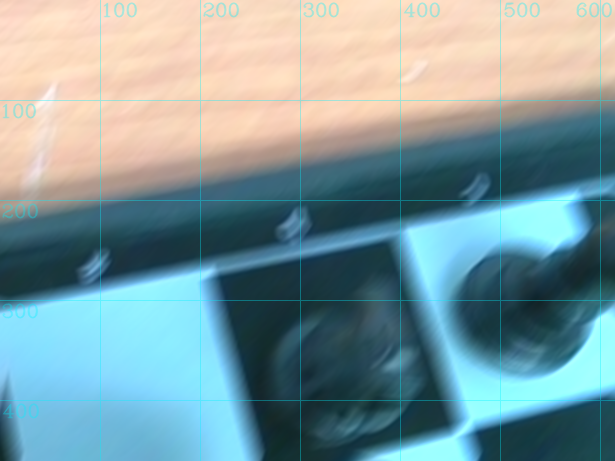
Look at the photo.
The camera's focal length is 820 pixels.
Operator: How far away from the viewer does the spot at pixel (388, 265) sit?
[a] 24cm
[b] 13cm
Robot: b
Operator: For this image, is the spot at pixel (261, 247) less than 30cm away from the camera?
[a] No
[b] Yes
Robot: b
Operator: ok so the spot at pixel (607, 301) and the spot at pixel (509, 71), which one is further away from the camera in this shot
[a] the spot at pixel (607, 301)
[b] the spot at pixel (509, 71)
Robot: b
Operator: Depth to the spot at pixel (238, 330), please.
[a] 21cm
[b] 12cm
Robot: b
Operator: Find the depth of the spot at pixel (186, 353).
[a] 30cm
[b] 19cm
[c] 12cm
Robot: c
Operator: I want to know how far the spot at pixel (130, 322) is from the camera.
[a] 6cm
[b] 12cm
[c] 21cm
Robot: b
